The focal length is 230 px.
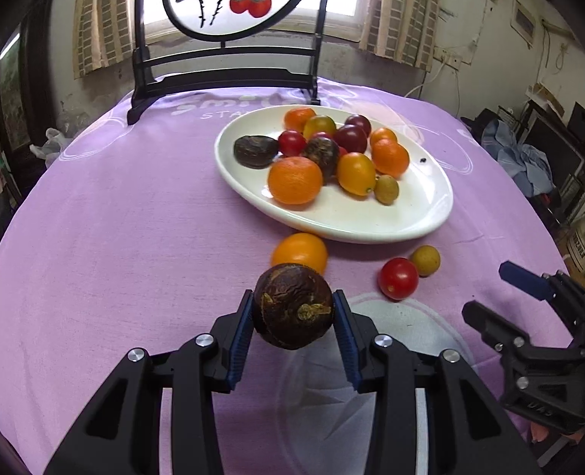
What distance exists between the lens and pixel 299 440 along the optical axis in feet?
0.311

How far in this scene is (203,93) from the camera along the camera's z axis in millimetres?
377

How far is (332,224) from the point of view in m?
0.188

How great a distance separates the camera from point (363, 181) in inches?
7.66

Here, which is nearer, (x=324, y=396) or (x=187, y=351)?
(x=187, y=351)

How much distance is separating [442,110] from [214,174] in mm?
643

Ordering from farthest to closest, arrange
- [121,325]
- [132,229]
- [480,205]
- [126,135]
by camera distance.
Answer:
[126,135]
[480,205]
[132,229]
[121,325]

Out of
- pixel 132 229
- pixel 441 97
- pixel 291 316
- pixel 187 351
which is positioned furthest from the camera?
pixel 441 97

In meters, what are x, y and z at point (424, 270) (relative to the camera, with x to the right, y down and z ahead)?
(0.107, 0.027, 0.166)

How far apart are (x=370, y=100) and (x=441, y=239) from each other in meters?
0.362

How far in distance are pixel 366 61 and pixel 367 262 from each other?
3.493ft

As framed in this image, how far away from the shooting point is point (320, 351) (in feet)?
0.434

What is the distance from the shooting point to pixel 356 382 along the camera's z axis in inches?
2.59

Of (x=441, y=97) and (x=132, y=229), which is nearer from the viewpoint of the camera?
(x=132, y=229)

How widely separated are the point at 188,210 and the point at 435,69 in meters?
1.276

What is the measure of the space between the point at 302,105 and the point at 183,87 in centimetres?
25.6

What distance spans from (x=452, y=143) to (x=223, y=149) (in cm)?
42.1

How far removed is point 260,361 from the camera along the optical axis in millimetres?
125

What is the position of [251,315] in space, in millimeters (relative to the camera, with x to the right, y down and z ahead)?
(-20, 38, 107)

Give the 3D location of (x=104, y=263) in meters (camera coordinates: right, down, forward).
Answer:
(-0.157, 0.021, 0.147)

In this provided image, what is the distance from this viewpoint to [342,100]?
39.6 cm

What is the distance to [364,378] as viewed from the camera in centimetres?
6.3

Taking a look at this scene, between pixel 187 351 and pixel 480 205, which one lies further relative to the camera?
pixel 480 205
